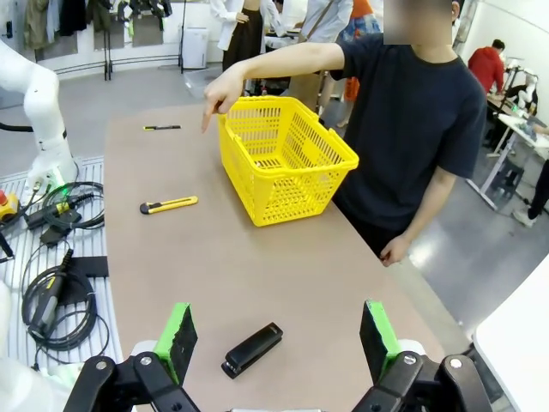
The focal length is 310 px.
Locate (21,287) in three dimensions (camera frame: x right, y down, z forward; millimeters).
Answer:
(-680, 197, 627)

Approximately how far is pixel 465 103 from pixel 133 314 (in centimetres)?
85.3

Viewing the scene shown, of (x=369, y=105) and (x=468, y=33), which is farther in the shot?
(x=468, y=33)

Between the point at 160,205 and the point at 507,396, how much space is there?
96.9 centimetres

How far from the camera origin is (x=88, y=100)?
288.0cm

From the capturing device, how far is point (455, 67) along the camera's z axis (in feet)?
1.965

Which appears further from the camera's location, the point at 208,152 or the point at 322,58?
the point at 208,152

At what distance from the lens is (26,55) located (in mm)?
2515

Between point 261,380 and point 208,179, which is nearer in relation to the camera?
point 261,380

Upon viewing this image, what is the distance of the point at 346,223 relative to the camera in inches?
31.37

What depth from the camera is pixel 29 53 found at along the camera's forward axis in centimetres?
254.0

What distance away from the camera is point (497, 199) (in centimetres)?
276.7

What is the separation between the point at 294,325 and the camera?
56.8cm

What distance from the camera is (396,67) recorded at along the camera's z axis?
691 millimetres

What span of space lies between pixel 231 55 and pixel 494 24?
453.1 cm

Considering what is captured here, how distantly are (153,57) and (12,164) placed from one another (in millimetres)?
2406

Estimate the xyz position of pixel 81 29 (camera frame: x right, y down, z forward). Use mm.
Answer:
(-2302, -2203, 2756)

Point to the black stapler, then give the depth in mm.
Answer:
(250, 348), 482 mm
